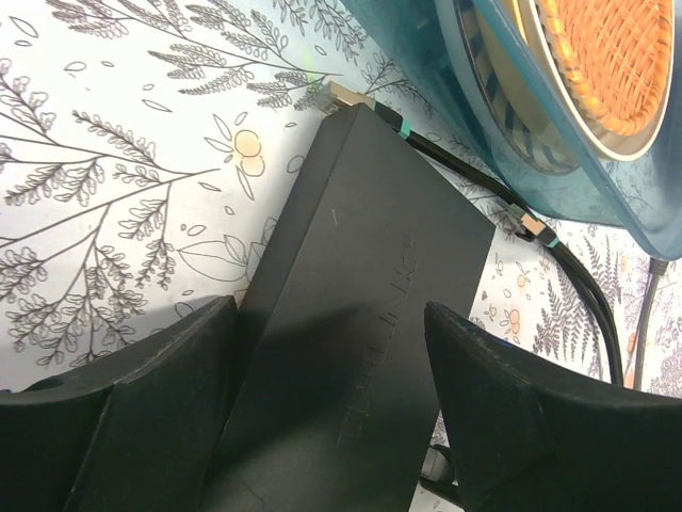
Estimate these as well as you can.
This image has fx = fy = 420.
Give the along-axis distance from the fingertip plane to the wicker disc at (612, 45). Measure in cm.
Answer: Approx. 16.3 centimetres.
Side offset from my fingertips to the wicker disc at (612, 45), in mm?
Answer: Right 159 millimetres.
